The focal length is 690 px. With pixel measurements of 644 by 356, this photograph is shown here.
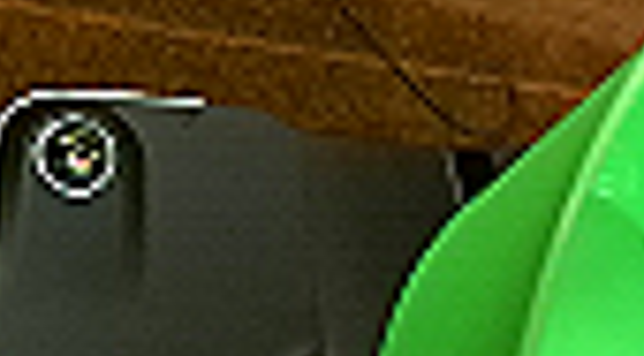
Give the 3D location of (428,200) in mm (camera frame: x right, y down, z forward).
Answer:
(97, 21, 640)

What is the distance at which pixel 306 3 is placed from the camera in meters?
0.941

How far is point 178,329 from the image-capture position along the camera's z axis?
0.454 meters

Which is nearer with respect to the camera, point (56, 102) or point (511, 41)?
point (56, 102)

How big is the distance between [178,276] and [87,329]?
0.070 metres

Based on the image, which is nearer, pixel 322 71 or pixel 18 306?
pixel 18 306

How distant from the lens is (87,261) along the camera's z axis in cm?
44.9

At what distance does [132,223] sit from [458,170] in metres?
0.330

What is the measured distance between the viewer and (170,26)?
33.17 inches

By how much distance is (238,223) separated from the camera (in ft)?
1.654

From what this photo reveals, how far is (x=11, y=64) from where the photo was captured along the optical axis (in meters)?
0.741

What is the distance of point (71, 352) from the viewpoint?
42.2 cm

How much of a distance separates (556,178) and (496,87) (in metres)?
0.965

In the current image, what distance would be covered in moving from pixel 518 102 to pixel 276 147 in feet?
2.013

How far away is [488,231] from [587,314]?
62mm

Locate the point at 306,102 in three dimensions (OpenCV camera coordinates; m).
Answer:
(-0.020, -0.098, 0.900)

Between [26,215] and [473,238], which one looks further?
[26,215]

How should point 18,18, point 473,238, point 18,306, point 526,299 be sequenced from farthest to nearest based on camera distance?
1. point 18,18
2. point 18,306
3. point 473,238
4. point 526,299

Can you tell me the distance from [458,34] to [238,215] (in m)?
0.640

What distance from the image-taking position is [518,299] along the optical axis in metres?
0.106

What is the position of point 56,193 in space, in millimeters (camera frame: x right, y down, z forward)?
(-179, 10, 455)

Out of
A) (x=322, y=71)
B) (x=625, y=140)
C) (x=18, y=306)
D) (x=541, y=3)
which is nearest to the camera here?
(x=625, y=140)

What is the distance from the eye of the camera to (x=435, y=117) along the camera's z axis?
3.230ft
